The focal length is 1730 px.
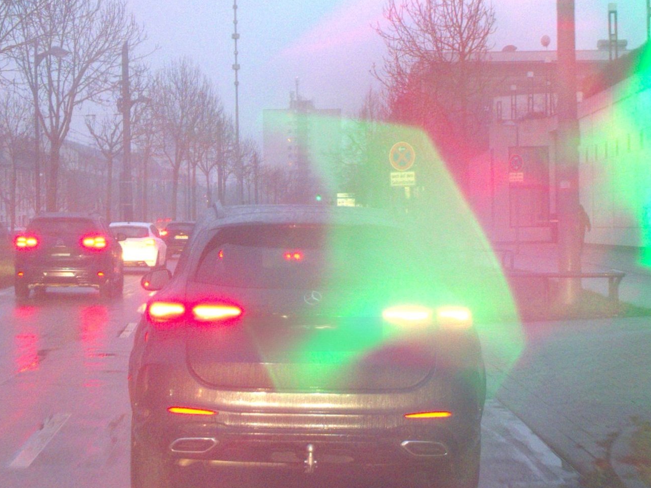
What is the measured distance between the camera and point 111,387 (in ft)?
26.6

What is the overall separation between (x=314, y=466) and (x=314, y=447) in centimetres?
12

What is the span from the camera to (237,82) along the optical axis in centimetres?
814

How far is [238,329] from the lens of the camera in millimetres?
8222

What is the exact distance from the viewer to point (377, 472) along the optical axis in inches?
322

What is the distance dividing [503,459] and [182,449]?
1.52m

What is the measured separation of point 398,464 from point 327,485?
0.35 meters

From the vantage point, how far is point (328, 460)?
817 cm

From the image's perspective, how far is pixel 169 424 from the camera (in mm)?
8184

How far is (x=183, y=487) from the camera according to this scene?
26.7 feet

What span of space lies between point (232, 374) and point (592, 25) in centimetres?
1803

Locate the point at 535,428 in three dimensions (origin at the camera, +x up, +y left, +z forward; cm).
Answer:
(-87, -99, 817)

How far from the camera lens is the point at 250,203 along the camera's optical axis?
821 centimetres

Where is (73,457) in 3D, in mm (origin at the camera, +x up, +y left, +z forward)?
(-996, 1180, 8126)

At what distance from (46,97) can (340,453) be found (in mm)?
44265

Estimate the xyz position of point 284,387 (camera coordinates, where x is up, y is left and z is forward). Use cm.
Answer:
(-68, 19, 821)

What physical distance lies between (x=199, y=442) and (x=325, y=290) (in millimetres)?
930

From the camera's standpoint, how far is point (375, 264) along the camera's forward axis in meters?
8.26
